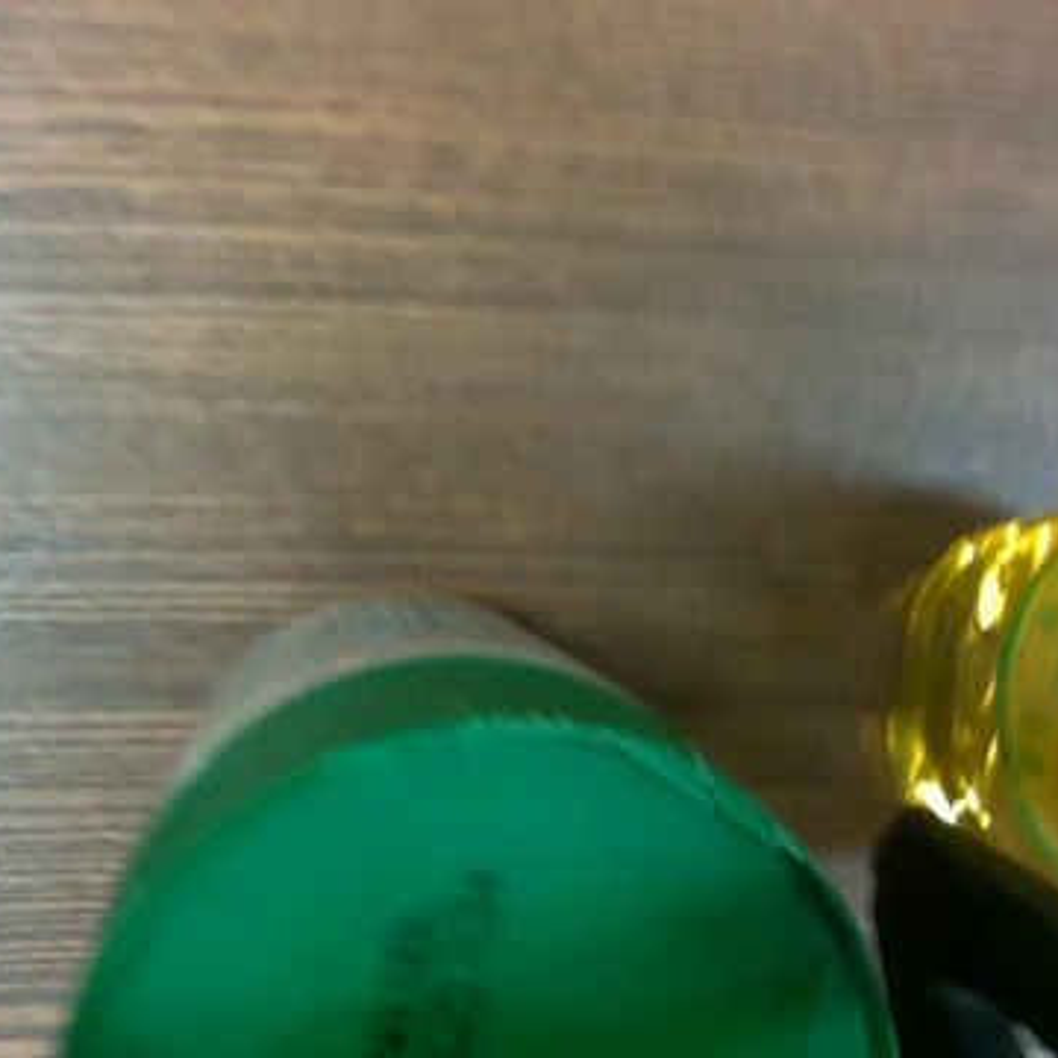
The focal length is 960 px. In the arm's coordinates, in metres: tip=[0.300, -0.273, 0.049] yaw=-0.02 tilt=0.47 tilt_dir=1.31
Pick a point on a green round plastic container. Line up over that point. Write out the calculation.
Green round plastic container: pixel (454, 871)
Spot straight below the gripper: (423, 867)
Error right in the image ~ 0.000 m
Error up in the image ~ 0.009 m
Image right, in the arm's axes = (cos(yaw), sin(yaw)) = (cos(-0.02), sin(-0.02)) = (1.000, -0.020)
Image up, in the arm's axes = (-sin(yaw), cos(yaw)) = (0.020, 1.000)
Move = error right * image right + error up * image up = 0.000 * (1.000, -0.020) + 0.009 * (0.020, 1.000) = (0.000, 0.009) m
New position = tip + move = (0.300, -0.273) + (0.000, 0.009) = (0.300, -0.264) m
Length of the move = sqrt(0.000**2 + 0.009**2) = 0.009 m
Already lined up (within 0.02 m)? 0.009 < 0.02, so yes
